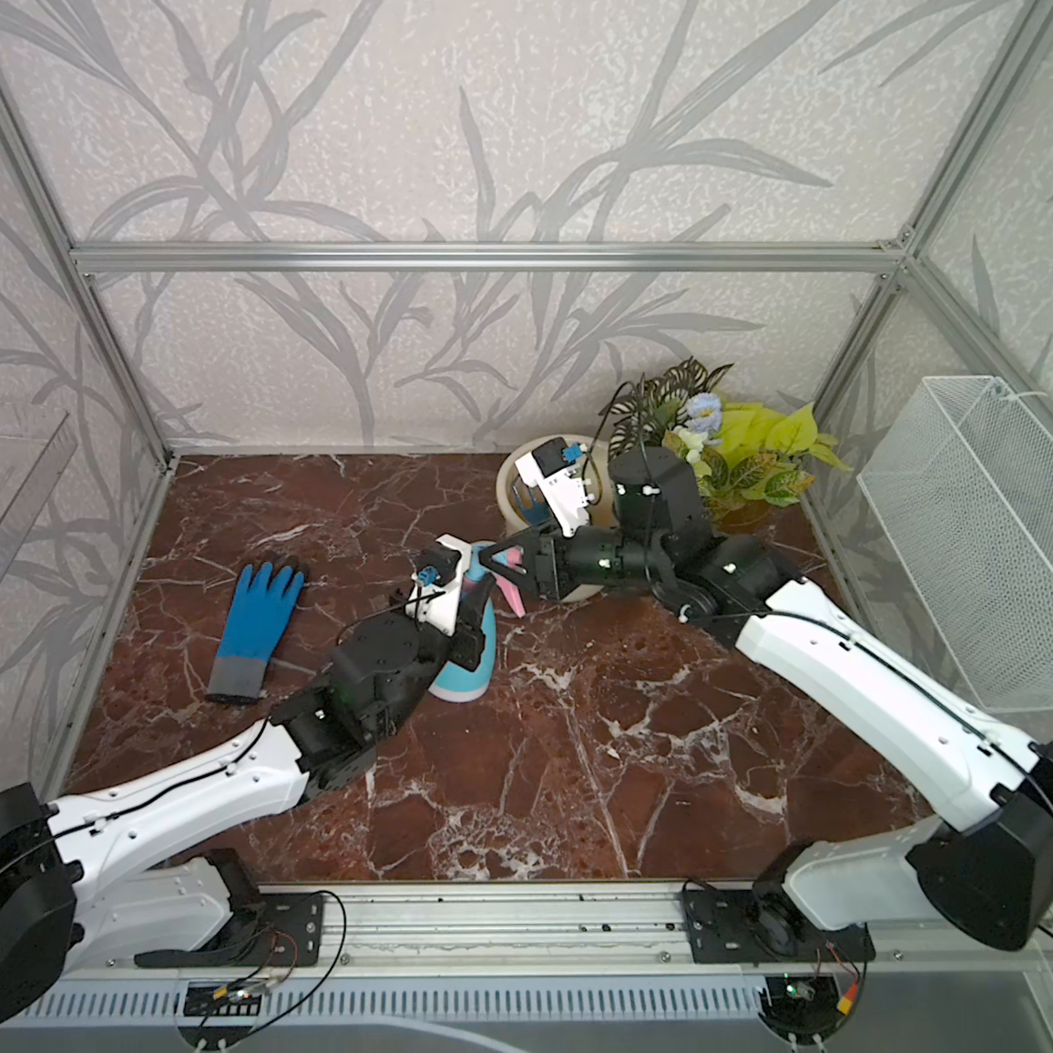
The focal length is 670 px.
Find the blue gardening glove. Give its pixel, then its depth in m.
(263, 604), 1.009 m
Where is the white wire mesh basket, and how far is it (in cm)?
(1043, 608), 62.2 cm
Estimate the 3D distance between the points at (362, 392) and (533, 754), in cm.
66.3
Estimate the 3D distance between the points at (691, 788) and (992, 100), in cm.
91.0
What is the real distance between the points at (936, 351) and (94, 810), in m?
1.125
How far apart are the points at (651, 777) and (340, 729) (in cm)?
47.7
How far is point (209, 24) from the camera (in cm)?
76.6
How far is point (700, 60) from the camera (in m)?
0.799
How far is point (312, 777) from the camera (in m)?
0.549
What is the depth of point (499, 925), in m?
0.766
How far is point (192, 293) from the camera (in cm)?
102.8
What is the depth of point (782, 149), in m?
0.878
